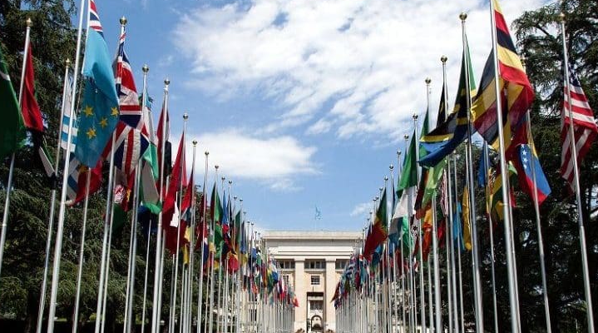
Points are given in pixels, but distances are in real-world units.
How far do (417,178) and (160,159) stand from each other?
7437 mm

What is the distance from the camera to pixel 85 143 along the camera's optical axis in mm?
13321

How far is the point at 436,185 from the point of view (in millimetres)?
17810

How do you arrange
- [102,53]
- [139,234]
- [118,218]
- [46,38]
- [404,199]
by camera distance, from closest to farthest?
[102,53], [118,218], [404,199], [46,38], [139,234]

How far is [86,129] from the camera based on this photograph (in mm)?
13277

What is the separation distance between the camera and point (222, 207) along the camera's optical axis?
2653 cm

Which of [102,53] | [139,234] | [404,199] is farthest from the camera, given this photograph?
[139,234]

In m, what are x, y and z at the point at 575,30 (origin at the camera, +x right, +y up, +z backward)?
(11.97, 5.88, -27.89)

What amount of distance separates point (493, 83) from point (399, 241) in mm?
15216

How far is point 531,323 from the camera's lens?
38.9 metres

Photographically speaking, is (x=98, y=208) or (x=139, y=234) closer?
(x=98, y=208)

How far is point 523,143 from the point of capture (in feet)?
44.7

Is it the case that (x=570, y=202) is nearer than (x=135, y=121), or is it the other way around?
(x=135, y=121)

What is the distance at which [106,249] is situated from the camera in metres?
14.3

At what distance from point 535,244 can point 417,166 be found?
18995mm

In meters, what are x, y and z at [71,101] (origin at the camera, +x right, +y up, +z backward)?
(-4.66, 1.32, -13.17)

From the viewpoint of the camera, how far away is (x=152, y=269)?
4348cm

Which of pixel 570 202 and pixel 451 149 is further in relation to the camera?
pixel 570 202

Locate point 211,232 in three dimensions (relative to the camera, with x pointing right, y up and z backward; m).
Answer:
(-3.55, -2.69, -26.08)

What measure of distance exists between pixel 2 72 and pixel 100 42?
223 centimetres

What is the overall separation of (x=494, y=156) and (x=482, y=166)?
55.1ft

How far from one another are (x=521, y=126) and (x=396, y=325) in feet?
67.8

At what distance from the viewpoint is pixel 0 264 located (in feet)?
39.6
